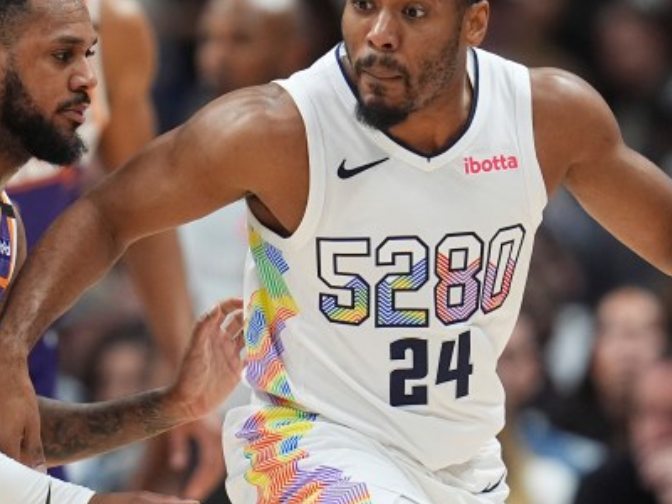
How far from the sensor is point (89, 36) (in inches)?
435

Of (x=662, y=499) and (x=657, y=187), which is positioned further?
(x=662, y=499)

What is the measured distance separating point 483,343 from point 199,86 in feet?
48.3

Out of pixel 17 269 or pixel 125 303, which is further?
pixel 125 303

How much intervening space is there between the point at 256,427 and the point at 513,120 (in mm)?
1025

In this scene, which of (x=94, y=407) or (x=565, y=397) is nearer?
(x=94, y=407)

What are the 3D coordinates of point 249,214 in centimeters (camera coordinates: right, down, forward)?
(-23, -10, 1169)

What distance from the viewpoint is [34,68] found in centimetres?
1086

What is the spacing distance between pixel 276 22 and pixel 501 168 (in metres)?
5.17

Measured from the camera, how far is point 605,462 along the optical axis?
17068 millimetres

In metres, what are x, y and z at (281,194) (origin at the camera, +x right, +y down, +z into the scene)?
(-0.14, -0.15, 11.26)

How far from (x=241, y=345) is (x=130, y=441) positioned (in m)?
0.40

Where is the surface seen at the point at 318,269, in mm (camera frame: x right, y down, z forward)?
(-44, 44, 11235)

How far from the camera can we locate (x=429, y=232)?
1119 centimetres

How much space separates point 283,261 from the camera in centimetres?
1136

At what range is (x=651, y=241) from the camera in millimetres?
12056

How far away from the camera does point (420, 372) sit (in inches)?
443

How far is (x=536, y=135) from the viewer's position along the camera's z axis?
455 inches

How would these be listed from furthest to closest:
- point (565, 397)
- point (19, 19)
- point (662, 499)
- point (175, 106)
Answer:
point (175, 106) → point (565, 397) → point (662, 499) → point (19, 19)

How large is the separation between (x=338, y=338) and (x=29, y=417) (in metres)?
0.84

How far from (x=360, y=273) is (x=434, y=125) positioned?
46cm

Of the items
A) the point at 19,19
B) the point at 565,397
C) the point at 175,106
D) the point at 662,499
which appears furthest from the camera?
the point at 175,106

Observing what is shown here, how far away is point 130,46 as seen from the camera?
14.0 m
